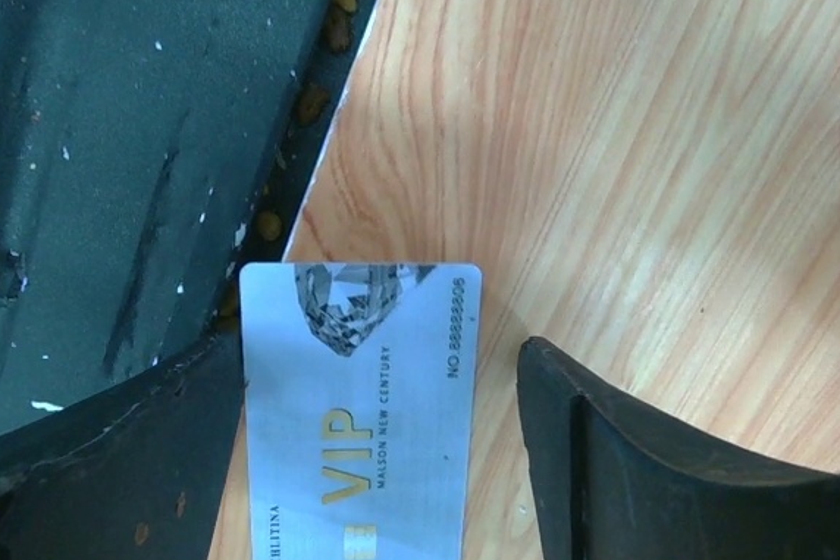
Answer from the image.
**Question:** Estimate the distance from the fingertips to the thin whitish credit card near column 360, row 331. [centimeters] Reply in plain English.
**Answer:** 0.7cm from the fingertips.

